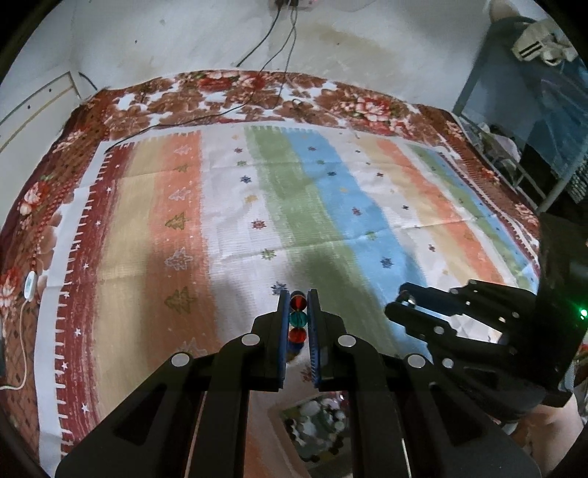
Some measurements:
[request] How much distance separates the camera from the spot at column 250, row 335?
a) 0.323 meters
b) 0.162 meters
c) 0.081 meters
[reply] c
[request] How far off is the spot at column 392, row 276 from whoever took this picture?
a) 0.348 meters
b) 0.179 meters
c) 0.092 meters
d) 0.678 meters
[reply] a
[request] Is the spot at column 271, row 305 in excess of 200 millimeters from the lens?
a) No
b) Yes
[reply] b
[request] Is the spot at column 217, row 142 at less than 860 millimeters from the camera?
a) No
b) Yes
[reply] b
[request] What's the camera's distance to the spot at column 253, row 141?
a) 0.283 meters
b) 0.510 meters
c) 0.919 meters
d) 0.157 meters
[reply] b
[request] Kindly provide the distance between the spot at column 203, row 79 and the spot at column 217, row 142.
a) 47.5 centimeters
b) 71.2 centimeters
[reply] a
